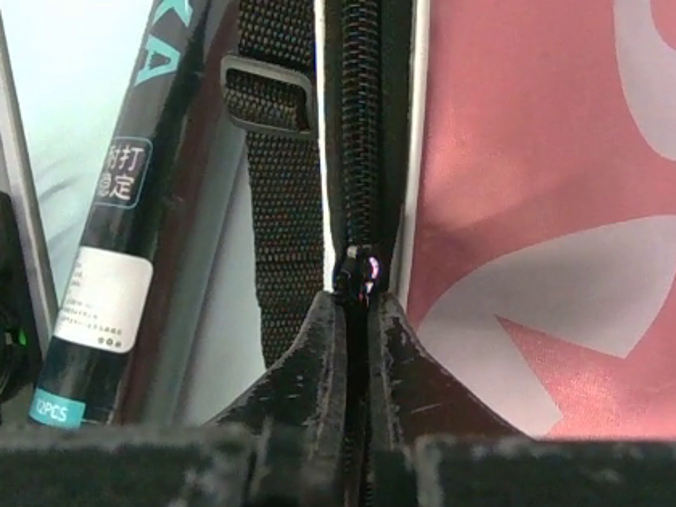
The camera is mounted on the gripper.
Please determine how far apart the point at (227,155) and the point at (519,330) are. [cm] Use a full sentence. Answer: A straight line from the point at (227,155) to the point at (519,330) would be 23.5 cm long.
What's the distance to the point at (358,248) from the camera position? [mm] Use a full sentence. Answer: The camera is separated from the point at (358,248) by 139 mm.
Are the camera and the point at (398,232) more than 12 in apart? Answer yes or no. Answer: no
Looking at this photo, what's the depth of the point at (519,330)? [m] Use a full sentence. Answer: The point at (519,330) has a depth from the camera of 0.156 m.
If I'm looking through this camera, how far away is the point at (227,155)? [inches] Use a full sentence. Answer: The point at (227,155) lies at roughly 14.1 in from the camera.
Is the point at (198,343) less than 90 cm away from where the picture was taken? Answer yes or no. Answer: yes
